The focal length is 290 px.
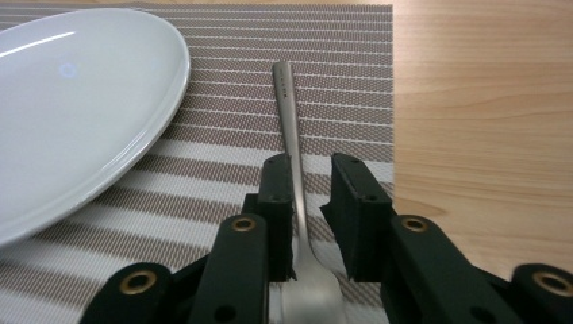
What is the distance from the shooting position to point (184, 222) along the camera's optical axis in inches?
5.39

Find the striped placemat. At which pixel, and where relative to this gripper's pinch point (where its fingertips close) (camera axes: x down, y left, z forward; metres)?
(345, 61), offset (-0.072, -0.030, 0.080)

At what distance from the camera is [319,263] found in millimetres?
97

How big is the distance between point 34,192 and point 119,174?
5.8 cm

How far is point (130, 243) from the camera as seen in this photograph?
133 mm

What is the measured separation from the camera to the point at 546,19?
0.646 feet

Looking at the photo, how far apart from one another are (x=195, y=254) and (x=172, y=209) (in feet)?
0.088

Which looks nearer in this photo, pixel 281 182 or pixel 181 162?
pixel 281 182

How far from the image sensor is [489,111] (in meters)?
0.157

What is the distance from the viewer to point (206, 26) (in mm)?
236

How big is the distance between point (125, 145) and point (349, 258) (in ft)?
0.464

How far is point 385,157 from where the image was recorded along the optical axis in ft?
0.480

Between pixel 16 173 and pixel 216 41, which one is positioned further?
pixel 216 41

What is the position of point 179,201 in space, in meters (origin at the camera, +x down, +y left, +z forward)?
(0.020, 0.052, 0.144)

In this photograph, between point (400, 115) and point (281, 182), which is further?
point (400, 115)

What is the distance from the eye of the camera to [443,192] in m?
0.133

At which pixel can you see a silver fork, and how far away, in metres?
(291,114), 0.163 metres

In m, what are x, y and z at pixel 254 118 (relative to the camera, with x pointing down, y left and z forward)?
(-0.025, 0.018, 0.171)

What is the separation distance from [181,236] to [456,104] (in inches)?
6.25

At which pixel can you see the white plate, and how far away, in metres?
(73,101), 0.193 metres
